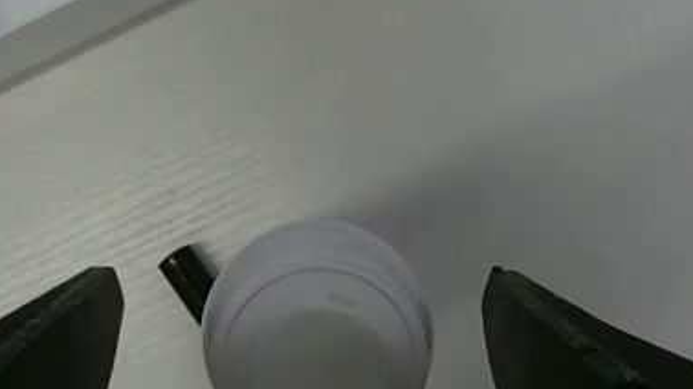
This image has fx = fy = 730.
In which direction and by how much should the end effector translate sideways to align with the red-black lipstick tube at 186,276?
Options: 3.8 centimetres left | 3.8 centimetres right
3.8 centimetres left
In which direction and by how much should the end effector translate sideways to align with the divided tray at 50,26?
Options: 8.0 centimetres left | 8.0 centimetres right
8.0 centimetres left
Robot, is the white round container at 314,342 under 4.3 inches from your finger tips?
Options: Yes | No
Yes
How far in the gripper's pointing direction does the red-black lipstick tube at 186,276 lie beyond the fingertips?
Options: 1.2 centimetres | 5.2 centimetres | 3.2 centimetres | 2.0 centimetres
5.2 centimetres
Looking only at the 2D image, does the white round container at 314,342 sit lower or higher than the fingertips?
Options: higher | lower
lower
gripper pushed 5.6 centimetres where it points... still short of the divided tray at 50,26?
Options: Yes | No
Yes
